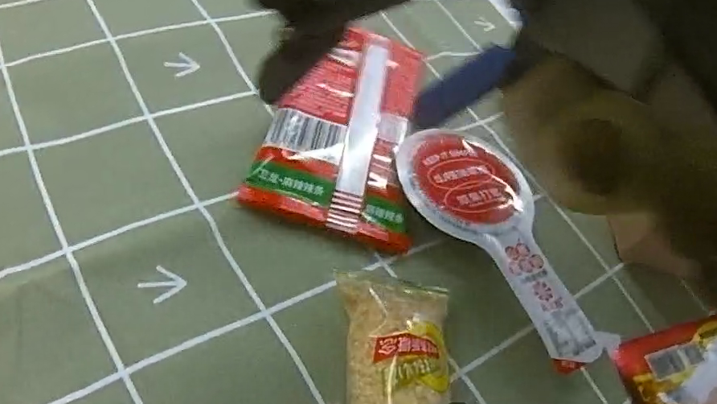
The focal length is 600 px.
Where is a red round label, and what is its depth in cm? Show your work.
Pixel: (460, 178)
Opposite edges: (414, 155), (520, 208)
Span in the image = sqrt((520 - 414)**2 + (208 - 155)**2) = 119 px
Actual span ~ 4.8 cm
Depth = focal length * actual span / span in the image = 600 * 4.8 / 119 = 24.2 cm
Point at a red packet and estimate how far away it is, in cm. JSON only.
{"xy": [322, 166], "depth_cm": 22.4}
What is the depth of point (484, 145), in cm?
25.6
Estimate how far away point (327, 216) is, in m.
0.214
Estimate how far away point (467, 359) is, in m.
0.210
